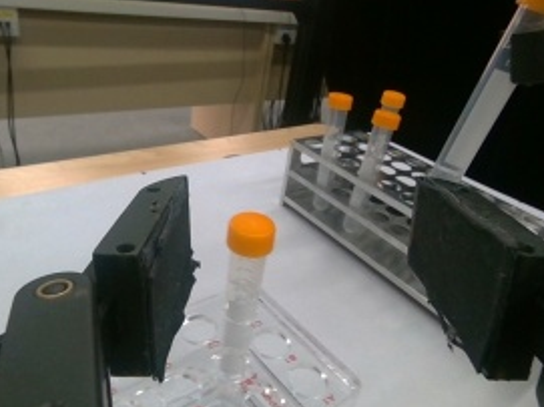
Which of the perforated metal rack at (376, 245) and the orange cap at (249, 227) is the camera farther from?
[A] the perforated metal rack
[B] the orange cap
[A]

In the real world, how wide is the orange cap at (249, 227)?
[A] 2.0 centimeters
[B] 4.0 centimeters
[A]

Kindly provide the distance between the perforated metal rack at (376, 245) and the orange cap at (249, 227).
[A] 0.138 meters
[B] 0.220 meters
[B]

